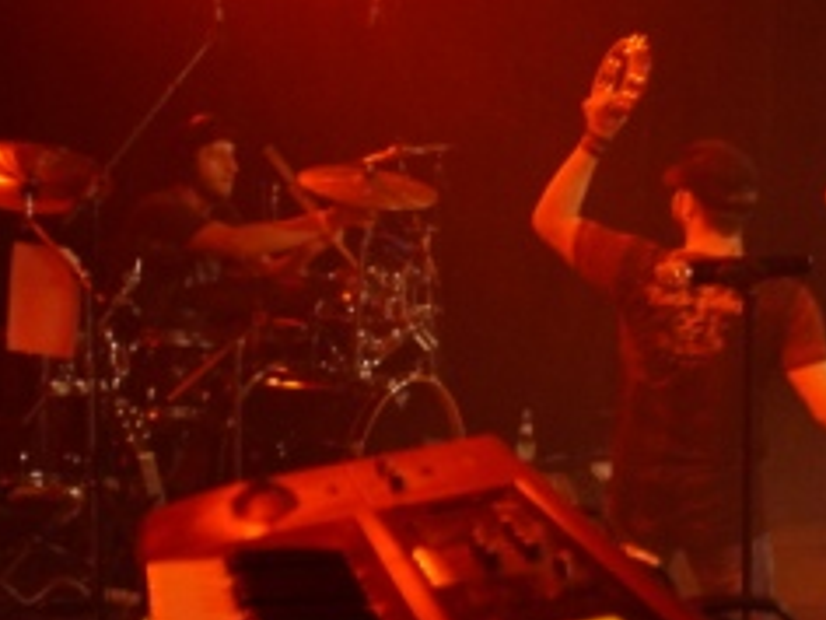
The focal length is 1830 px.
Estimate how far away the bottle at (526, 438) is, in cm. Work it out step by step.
Endpoints: (525, 407), (525, 463)
Physical size ≈ 21.0 cm
Apparent size = 463 − 407 = 56 px
Distance from the camera = focal length × physical size / apparent size = 1830 × 21.0 / 56 = 686.2 cm
